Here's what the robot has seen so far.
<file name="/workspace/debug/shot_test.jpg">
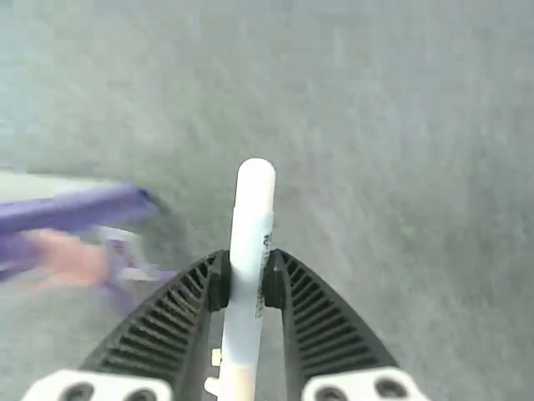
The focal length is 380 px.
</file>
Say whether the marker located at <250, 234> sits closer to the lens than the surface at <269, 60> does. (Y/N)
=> Y
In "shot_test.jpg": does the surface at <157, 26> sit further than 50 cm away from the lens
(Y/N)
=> N
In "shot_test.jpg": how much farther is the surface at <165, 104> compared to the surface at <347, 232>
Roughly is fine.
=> Around 6 cm
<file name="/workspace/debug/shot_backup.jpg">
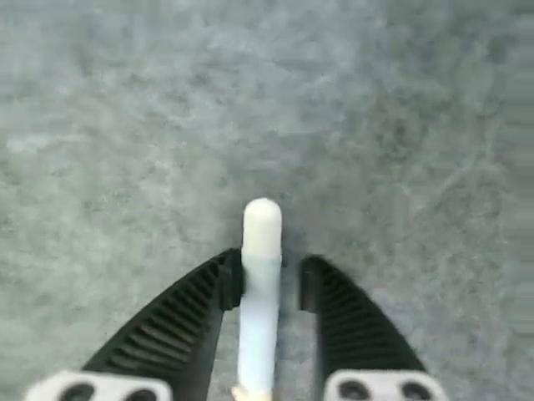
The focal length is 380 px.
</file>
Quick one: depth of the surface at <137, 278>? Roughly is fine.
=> Around 12 cm
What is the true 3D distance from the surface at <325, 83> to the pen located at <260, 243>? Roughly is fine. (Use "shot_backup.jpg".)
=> Around 5 cm
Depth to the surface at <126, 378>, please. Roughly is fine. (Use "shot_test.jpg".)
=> Around 7 cm
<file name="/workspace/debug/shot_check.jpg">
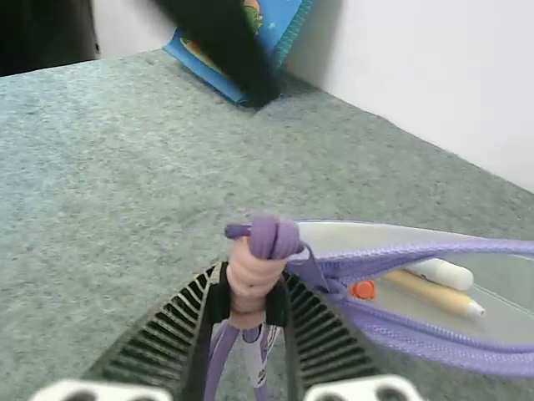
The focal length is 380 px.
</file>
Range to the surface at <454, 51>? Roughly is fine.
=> Around 43 cm
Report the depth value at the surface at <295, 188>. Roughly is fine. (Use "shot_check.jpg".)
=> Around 38 cm
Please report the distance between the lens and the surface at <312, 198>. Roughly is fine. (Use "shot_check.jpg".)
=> Around 37 cm
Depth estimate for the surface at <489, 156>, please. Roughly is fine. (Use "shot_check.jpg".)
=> Around 44 cm
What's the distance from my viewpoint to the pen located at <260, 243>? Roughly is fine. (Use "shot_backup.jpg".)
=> Around 11 cm
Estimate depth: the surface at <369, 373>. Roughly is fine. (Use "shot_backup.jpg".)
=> Around 7 cm
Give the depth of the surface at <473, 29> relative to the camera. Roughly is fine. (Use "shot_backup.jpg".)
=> Around 10 cm
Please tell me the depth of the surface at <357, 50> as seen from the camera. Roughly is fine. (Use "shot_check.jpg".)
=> Around 51 cm
